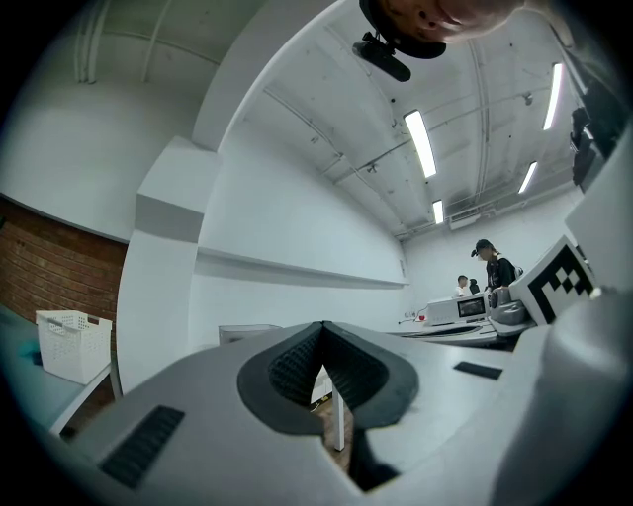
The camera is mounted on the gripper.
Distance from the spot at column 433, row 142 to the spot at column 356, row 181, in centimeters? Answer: 153.2 cm
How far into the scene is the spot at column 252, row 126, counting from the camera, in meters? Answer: 1.377 m
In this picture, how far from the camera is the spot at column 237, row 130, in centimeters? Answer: 120.7 cm
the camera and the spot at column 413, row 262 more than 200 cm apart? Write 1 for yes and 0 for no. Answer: 1
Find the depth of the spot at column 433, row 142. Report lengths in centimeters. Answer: 178.1 cm
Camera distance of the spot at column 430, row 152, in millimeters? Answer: 1477 mm
